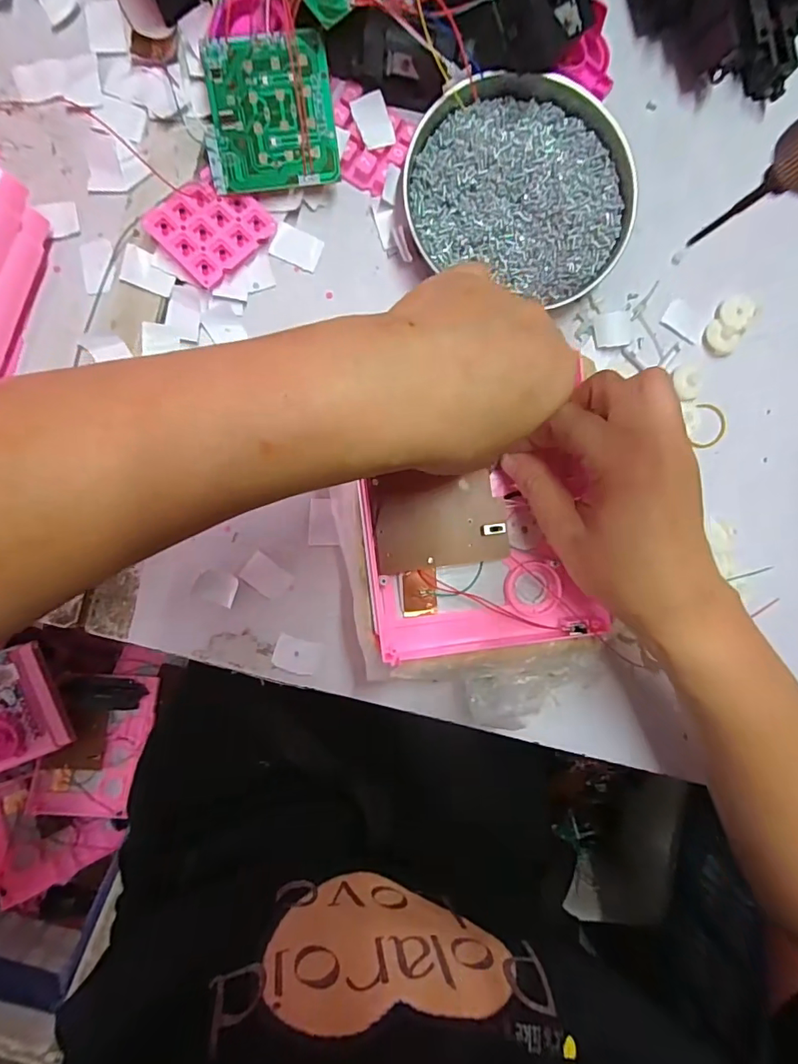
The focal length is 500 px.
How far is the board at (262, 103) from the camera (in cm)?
27.9
